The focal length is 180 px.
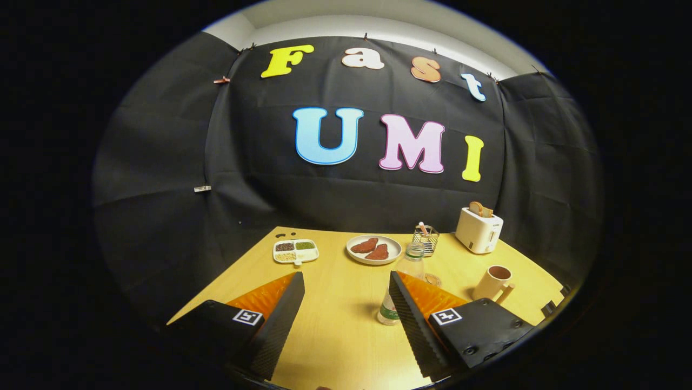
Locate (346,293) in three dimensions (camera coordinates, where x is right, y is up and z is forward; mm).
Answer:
(-7, -263, 392)

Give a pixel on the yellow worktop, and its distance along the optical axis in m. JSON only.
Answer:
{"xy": [335, 325], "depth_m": 0.272}

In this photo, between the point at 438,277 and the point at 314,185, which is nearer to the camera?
the point at 438,277

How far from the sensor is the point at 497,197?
2.899ft

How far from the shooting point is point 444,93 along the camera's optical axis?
2.330ft

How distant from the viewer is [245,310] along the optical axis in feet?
0.22

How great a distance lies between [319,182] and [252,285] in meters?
0.55

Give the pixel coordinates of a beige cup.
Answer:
[494,283]

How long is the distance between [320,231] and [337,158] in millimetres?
388

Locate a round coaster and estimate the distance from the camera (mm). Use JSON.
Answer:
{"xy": [432, 279], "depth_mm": 429}

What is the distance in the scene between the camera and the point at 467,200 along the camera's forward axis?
861 mm

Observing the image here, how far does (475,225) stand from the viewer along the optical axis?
1.898 ft

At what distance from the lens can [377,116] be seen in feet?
2.38

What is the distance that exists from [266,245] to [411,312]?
0.66 metres

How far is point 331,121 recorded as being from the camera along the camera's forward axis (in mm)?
716

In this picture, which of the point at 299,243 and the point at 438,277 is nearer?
the point at 438,277

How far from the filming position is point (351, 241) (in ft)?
2.16

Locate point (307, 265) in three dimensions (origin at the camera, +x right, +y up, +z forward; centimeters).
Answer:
(-13.4, -23.1, 52.3)

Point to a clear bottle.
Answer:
(413,263)

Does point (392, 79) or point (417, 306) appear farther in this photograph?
point (392, 79)

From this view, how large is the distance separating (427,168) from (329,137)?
0.50 m
